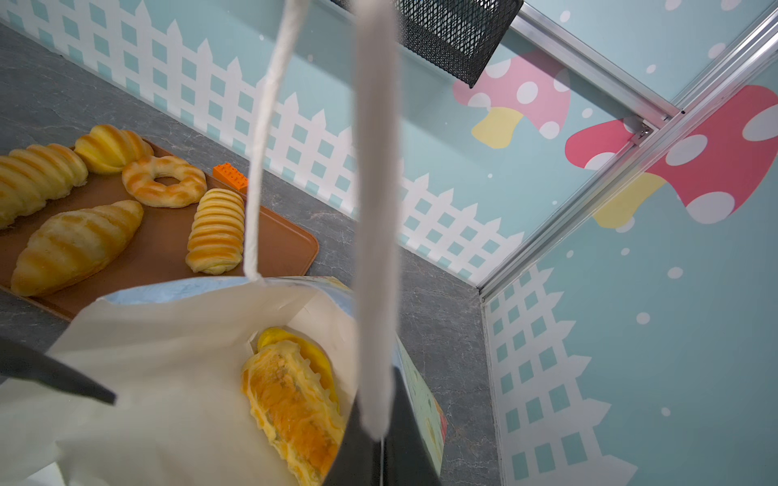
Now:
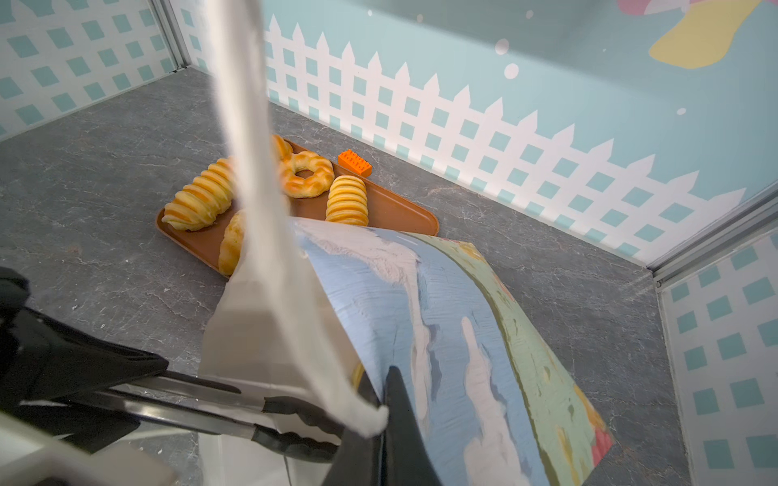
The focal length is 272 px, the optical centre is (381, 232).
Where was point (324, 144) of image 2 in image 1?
[197, 153]
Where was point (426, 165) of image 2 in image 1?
[311, 190]
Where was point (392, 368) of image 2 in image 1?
moved
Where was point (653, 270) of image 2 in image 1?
[479, 289]
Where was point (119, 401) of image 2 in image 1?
moved
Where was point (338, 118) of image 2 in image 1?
[218, 128]
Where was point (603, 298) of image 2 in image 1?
[447, 311]
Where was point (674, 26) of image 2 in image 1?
[484, 118]
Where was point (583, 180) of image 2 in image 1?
[435, 217]
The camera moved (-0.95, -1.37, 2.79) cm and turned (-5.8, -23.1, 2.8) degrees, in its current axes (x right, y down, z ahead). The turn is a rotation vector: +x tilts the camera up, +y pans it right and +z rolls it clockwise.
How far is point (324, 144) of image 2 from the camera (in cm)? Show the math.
Same point in image 1: (197, 153)
Lens distortion: small
Without the rotation = (197, 153) rotated by (5.8, 23.1, -2.8) degrees = (322, 143)
Shift in x = 322 - 324 = -2 px, too small to triangulate
Depth by eye ≈ 57.7 cm
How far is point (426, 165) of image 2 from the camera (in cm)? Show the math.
Same point in image 1: (311, 190)
Lens distortion: small
Without the rotation = (311, 190) rotated by (5.8, 23.1, -2.8) degrees = (420, 163)
Shift in x = 420 - 426 = -6 px, too small to triangulate
Depth by eye ≈ 60.9 cm
